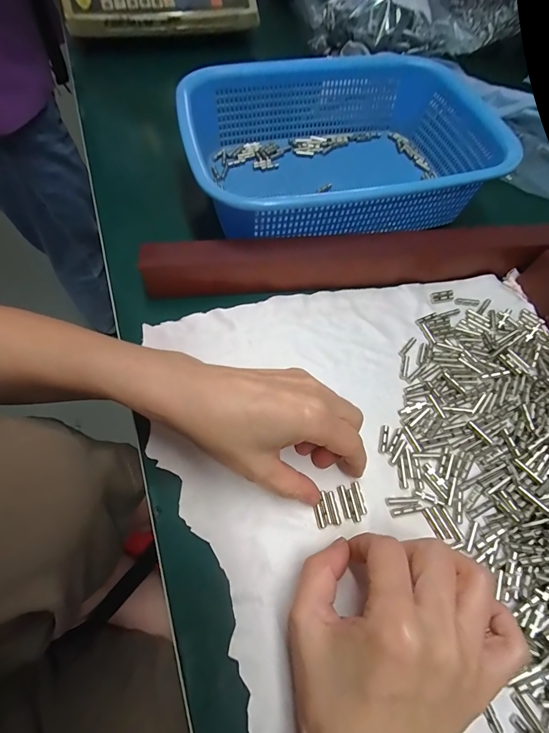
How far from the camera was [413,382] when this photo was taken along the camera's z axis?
26.3cm

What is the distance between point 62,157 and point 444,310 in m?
0.62

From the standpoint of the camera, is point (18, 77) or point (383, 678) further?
point (18, 77)

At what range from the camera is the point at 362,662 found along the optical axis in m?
0.14

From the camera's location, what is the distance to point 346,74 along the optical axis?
1.196 feet

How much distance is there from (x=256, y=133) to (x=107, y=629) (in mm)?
576

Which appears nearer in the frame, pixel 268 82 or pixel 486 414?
pixel 486 414

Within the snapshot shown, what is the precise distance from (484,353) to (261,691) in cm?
27.4

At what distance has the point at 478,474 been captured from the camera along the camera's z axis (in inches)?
9.11

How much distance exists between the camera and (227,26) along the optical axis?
1.617ft

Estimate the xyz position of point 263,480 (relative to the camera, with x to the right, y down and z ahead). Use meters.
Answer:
(-0.006, 0.065, 0.193)

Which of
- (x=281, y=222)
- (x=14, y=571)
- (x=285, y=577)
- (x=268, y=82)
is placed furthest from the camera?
(x=268, y=82)

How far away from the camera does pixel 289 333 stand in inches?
11.02

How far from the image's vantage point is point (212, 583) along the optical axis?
0.20 meters

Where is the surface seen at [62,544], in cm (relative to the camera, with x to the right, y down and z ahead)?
(-9.4, 7.9, 14.9)

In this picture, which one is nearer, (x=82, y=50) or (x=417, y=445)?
(x=417, y=445)

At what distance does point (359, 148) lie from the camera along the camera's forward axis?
0.40 m

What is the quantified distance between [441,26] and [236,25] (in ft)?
0.93

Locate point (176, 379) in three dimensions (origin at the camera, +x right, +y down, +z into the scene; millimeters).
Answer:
(-52, 7, 181)

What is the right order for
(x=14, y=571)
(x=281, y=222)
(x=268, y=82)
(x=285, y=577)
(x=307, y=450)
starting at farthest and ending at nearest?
(x=268, y=82) → (x=281, y=222) → (x=307, y=450) → (x=285, y=577) → (x=14, y=571)

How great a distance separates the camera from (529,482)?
22.6 cm

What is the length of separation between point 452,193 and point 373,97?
0.606ft

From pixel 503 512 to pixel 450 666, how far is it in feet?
0.39
